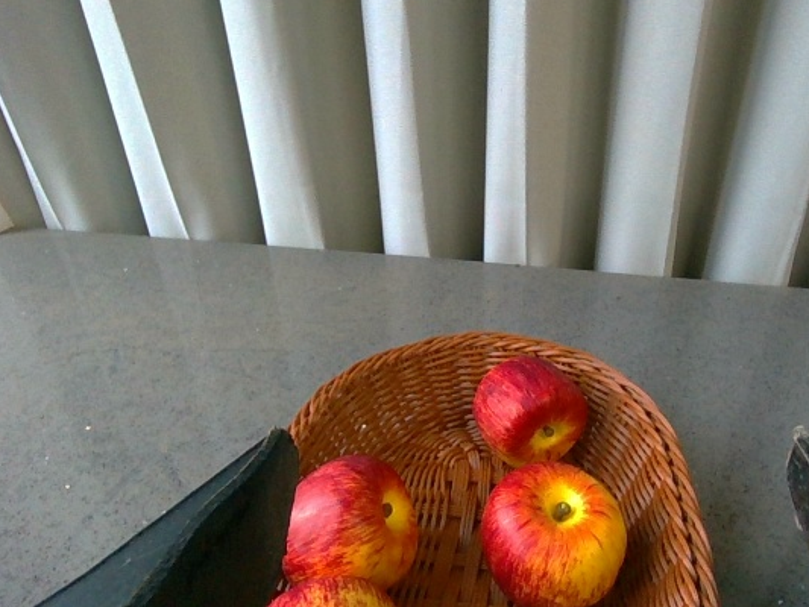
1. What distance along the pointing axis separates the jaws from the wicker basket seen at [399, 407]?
26.5 cm more.
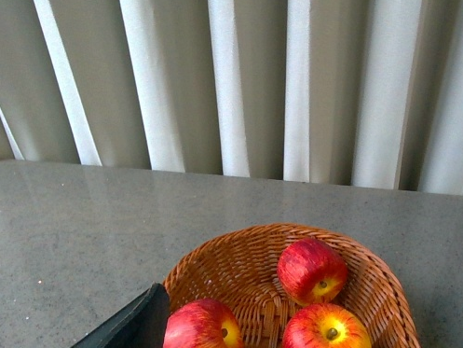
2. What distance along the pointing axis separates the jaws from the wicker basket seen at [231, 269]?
26.5 cm more.
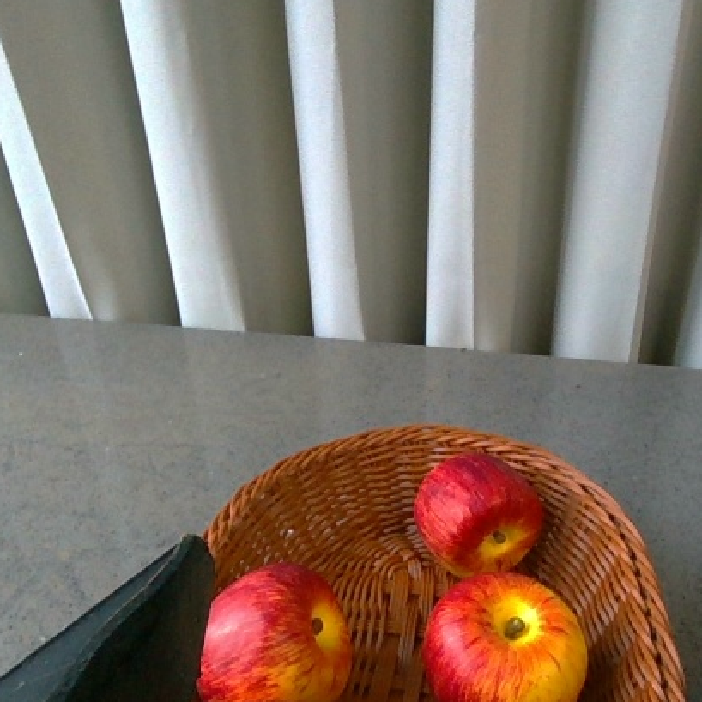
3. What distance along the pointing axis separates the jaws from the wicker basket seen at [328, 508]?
26.5 cm more.
